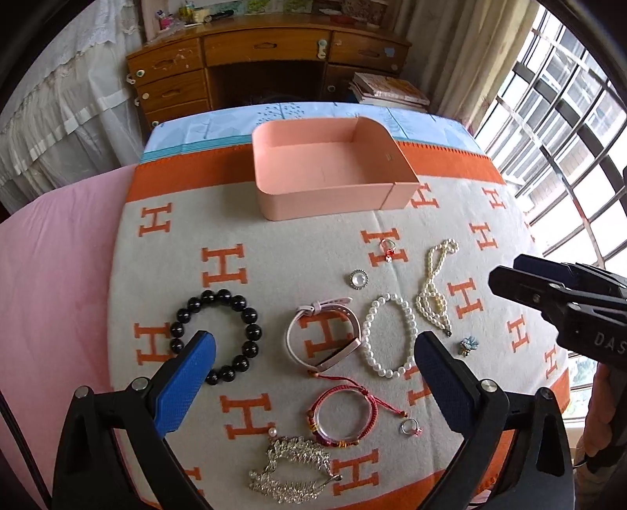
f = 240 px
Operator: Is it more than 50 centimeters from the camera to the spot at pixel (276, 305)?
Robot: No.
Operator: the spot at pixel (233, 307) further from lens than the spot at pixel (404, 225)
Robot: No.
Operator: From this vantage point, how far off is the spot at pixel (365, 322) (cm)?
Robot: About 22.1 centimeters.
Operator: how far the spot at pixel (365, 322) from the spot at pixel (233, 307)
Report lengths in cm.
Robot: About 12.4 centimeters.
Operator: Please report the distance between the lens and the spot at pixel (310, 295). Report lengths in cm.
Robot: About 23.0 centimeters.
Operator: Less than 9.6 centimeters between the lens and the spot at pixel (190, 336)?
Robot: No.
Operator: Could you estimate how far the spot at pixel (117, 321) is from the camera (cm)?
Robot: About 19.4 centimeters.
